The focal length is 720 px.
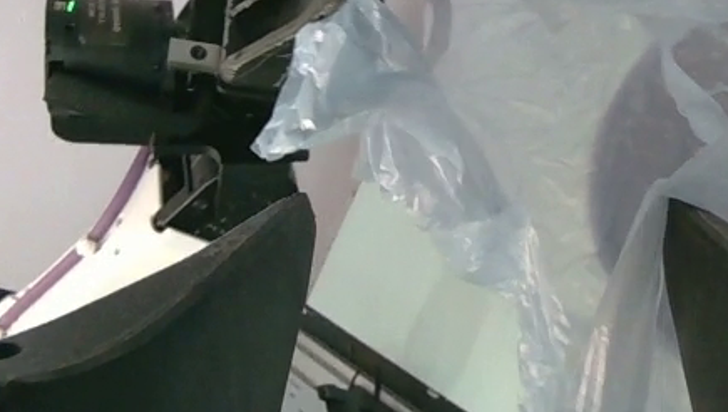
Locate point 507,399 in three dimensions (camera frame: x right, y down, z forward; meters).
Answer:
(0.152, 0.201, 0.761)

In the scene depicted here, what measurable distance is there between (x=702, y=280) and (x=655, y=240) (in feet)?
0.11

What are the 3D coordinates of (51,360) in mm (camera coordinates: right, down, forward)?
(-29, 14, 77)

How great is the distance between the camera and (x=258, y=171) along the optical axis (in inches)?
15.63

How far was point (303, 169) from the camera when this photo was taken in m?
1.03

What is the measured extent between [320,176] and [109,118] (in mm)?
689

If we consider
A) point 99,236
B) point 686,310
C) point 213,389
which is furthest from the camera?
point 99,236

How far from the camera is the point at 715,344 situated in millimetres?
109

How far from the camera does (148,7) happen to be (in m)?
0.35

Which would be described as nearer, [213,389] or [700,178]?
[213,389]

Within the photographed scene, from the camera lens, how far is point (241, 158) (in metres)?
0.40

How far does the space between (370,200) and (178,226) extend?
612 mm

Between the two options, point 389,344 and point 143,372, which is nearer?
point 143,372

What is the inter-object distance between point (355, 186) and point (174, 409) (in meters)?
0.98

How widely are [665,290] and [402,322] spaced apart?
76.4cm

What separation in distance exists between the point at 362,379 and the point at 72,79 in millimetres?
649

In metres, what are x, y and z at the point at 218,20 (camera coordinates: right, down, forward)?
(-0.058, -0.075, 0.300)

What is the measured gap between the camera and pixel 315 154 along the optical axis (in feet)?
3.41

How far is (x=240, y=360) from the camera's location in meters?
0.11

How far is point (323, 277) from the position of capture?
3.392ft

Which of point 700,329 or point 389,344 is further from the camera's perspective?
point 389,344

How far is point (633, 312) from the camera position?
0.497ft

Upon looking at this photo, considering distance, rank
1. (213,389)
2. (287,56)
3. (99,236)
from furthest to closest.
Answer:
1. (99,236)
2. (287,56)
3. (213,389)
